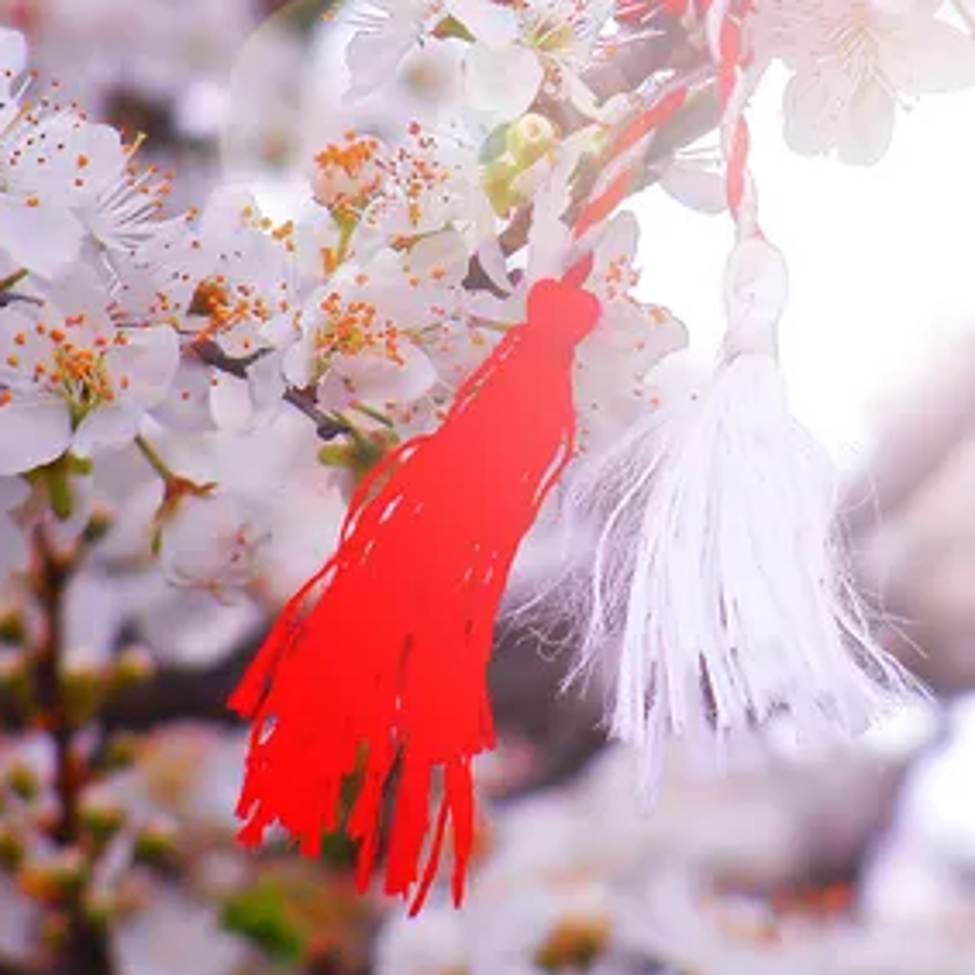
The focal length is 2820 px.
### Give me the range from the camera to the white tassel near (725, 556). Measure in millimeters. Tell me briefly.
254 millimetres, roughly.

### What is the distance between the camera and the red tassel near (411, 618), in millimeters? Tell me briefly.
Roughly 265 millimetres.

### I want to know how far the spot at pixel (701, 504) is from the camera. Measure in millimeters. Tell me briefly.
Somewhere near 257 millimetres.

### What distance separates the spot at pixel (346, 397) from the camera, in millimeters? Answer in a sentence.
Its depth is about 280 millimetres.

